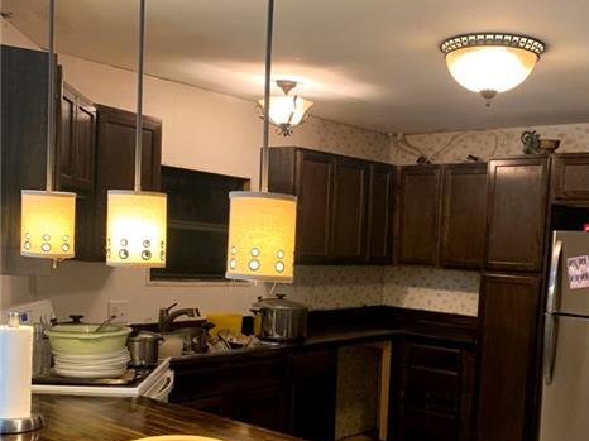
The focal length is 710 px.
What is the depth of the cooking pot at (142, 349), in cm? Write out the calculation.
Endpoints: (144, 330), (144, 368)
Physical span ≈ 17.5 cm
Apparent span = 368 - 330 = 38 px
Distance = focal length * physical span / apparent span = 710 * 17.5 / 38 = 327.0 cm
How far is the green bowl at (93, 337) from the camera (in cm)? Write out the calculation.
Endpoints: (45, 333), (130, 334)
Physical span ≈ 34.4 cm
Apparent span = sqrt((130 - 45)^2 + (334 - 333)^2) = 85 px
Distance = focal length * physical span / apparent span = 710 * 34.4 / 85 = 287.3 cm
